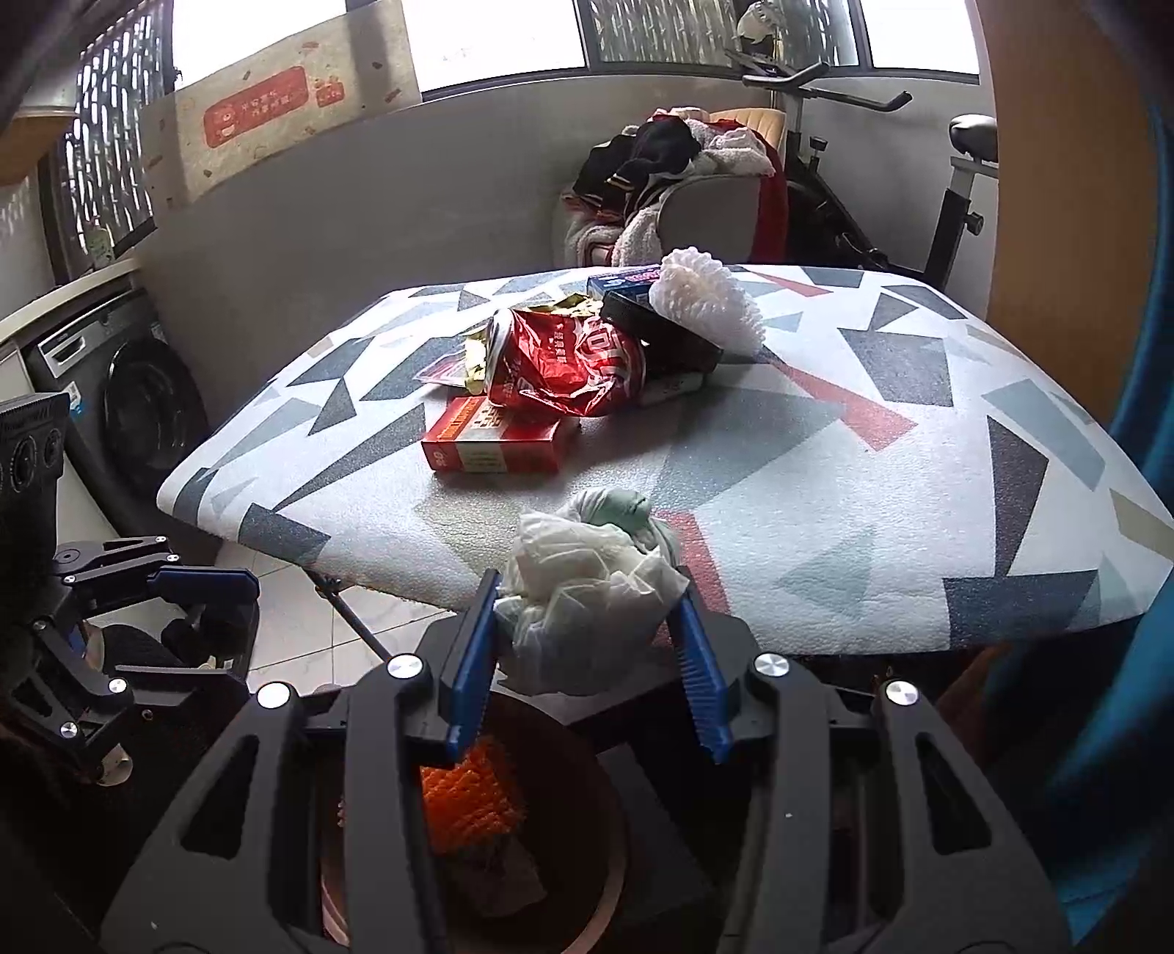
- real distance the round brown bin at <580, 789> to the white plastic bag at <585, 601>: 25.0 centimeters
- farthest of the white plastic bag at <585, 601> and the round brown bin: the round brown bin
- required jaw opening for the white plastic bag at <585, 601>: 4.0 centimeters
